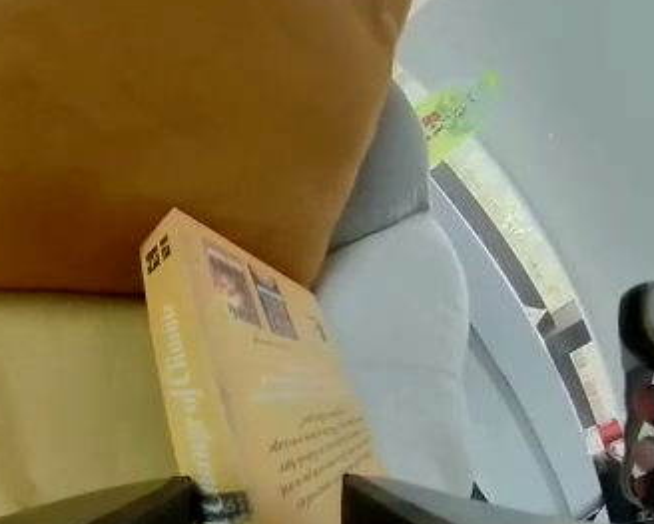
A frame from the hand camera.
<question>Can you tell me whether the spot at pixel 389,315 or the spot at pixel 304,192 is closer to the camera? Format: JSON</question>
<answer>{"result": "spot at pixel 304,192"}</answer>
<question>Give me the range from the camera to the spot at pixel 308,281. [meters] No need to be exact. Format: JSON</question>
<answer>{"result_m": 0.29}</answer>
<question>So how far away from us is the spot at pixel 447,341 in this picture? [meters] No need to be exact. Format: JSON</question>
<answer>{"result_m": 0.34}</answer>
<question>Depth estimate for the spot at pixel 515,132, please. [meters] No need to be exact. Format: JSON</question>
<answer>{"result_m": 0.61}</answer>
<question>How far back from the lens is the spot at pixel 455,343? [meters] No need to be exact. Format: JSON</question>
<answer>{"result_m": 0.35}</answer>
